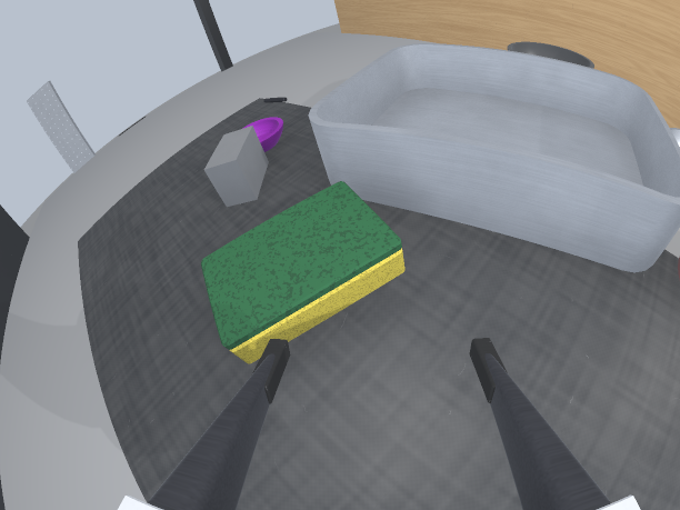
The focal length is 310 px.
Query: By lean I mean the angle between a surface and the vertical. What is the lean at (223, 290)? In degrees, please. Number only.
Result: 90
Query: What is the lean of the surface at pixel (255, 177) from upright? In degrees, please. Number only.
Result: 0
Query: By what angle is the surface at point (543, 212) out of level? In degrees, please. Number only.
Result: 90
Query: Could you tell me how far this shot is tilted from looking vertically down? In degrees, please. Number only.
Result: 41
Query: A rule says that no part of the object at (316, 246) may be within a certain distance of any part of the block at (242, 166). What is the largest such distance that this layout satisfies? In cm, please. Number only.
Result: 6.4
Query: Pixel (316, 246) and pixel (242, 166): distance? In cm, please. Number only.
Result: 11.0
